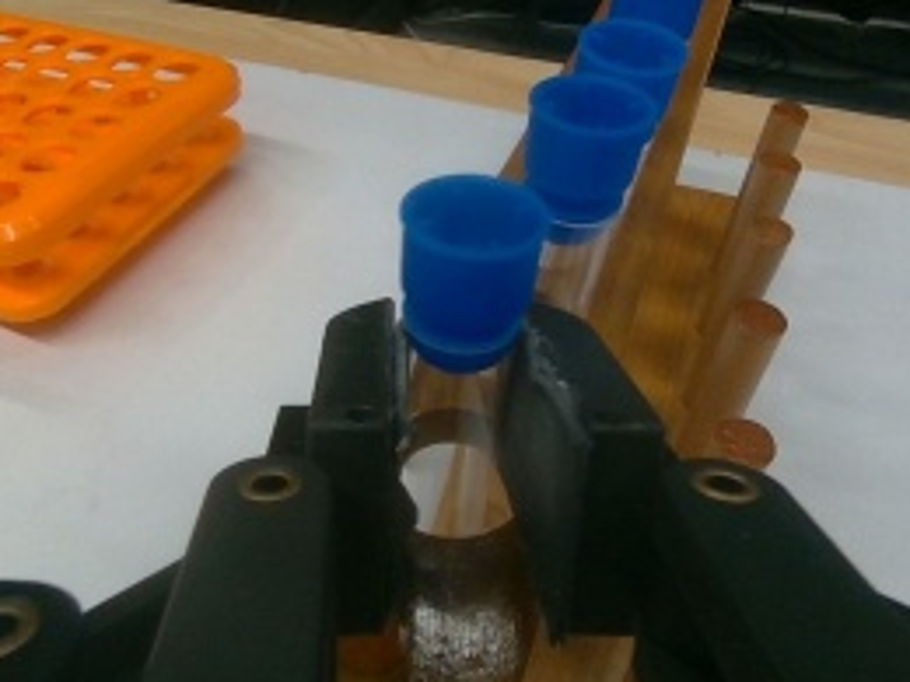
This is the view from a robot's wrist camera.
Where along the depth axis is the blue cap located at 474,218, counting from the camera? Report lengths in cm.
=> 7.9 cm
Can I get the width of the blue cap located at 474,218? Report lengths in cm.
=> 1.3 cm
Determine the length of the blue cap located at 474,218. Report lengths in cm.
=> 2.0 cm
